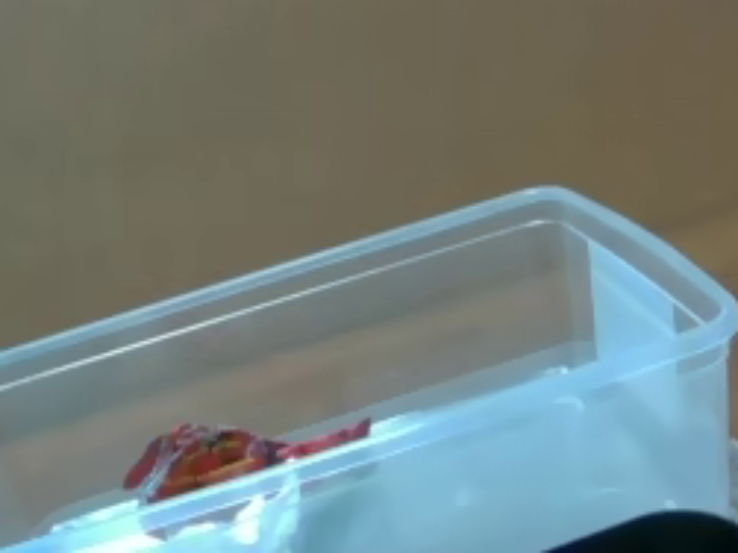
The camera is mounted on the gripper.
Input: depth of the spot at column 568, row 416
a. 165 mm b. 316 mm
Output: b.
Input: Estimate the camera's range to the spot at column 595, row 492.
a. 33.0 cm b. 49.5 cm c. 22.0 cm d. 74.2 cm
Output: a.
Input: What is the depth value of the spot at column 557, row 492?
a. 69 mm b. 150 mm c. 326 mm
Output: c.
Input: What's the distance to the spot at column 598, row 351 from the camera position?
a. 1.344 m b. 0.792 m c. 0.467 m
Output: c.
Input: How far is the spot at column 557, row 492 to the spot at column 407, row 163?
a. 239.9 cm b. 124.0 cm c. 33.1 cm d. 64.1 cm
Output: c.
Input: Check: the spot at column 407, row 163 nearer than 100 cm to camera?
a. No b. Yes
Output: b.
